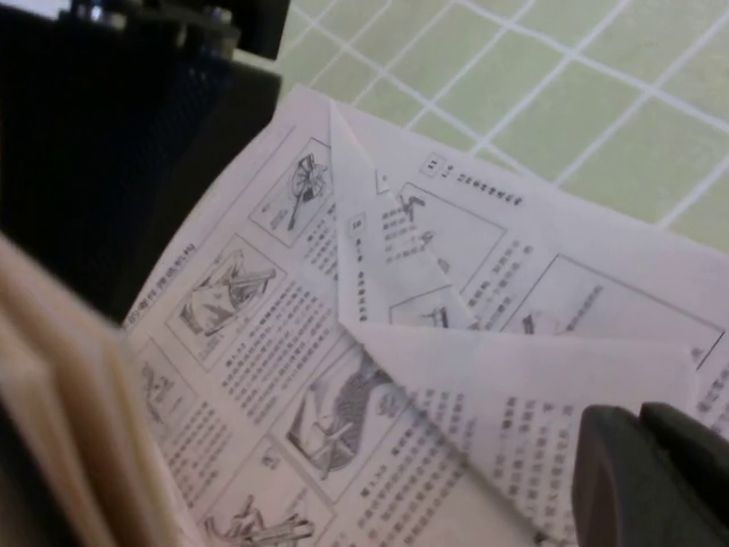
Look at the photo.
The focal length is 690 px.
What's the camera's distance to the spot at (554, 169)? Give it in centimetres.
About 28.8 centimetres
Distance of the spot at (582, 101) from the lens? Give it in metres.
About 0.303 metres
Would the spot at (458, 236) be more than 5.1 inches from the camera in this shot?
Yes
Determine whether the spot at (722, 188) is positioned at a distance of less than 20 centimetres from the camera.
No
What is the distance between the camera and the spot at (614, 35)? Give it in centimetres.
About 31.6 centimetres
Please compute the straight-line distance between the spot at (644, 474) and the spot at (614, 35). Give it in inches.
About 11.0 inches
